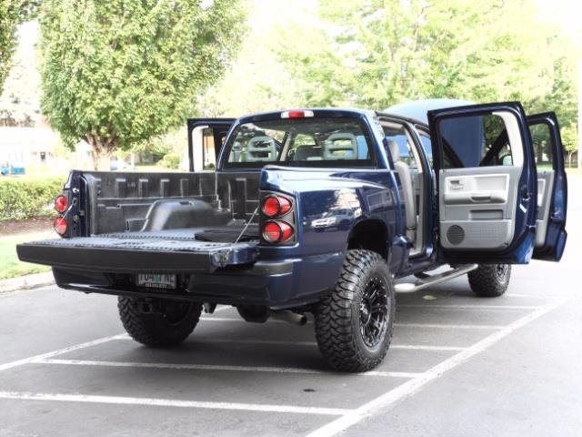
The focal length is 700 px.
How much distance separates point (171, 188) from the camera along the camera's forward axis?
585 cm

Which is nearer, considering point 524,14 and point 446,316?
point 446,316

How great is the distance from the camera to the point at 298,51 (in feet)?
69.7

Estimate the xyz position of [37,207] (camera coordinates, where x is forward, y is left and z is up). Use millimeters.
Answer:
(15609, 5632, 253)

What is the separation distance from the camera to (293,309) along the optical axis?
16.4 ft

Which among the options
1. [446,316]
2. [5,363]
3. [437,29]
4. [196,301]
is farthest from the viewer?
[437,29]

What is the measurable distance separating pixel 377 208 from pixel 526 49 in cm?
1979

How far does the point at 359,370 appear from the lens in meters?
5.05

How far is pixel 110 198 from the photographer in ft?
17.3

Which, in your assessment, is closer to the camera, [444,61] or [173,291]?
[173,291]

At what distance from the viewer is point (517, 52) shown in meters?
22.3

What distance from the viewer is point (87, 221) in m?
5.14

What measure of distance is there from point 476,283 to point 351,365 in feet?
11.2

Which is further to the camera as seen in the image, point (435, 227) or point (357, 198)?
point (435, 227)

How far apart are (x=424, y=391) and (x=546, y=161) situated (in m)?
4.95

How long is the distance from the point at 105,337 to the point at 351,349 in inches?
104

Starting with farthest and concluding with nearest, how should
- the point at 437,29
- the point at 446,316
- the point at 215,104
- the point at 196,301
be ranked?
the point at 215,104 > the point at 437,29 > the point at 446,316 > the point at 196,301

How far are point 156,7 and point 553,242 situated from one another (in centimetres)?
1223

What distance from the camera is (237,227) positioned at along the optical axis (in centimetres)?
590

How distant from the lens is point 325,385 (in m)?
4.84

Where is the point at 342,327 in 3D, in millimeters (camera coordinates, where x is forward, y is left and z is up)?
(4824, -353, -747)

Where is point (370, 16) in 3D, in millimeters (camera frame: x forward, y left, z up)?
(21047, -2386, 6040)

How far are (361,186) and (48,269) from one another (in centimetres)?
645
